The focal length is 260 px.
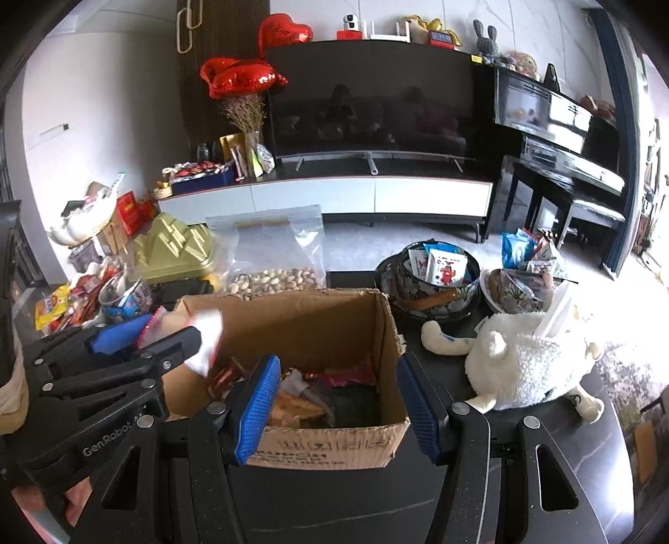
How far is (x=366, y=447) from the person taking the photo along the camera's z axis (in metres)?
0.171

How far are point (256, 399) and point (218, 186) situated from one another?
4.613ft

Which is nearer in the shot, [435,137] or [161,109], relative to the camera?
[435,137]

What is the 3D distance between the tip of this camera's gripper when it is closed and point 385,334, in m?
0.130

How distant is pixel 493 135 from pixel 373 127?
70.1 cm

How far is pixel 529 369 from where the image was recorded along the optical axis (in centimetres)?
23.5

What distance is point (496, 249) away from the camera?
1.311 metres

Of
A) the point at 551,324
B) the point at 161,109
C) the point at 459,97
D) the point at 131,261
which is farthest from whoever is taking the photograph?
the point at 161,109

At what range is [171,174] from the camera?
1.190 meters

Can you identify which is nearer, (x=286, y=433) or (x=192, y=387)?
(x=286, y=433)

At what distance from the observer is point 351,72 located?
3.382 ft

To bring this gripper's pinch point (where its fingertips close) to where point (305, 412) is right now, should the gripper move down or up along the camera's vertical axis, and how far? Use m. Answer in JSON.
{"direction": "down", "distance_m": 0.105}

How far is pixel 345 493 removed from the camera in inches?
8.78

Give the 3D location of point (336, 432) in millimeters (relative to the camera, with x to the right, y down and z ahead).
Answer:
(-1, 94, 149)

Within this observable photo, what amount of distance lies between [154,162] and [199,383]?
3065mm

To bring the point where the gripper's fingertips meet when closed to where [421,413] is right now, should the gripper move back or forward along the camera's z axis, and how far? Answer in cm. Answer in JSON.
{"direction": "back", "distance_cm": 4.8}

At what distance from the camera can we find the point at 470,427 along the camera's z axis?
64 millimetres

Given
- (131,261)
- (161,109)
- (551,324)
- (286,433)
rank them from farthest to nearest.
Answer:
(161,109) → (131,261) → (551,324) → (286,433)

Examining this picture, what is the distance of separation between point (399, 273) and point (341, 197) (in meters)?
0.937

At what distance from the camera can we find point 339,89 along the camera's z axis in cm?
110.9

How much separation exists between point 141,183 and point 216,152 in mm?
1503

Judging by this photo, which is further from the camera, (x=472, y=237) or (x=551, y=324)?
(x=472, y=237)

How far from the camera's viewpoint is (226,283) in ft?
1.516

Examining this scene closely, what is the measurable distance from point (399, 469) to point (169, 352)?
273 mm

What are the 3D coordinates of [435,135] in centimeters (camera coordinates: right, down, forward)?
(57.5, -90.8, 126.3)

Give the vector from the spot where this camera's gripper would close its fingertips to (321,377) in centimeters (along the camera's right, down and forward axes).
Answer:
(-2.3, 8.2, 19.7)

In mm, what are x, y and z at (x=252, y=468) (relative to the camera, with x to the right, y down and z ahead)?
(-105, 220, 245)
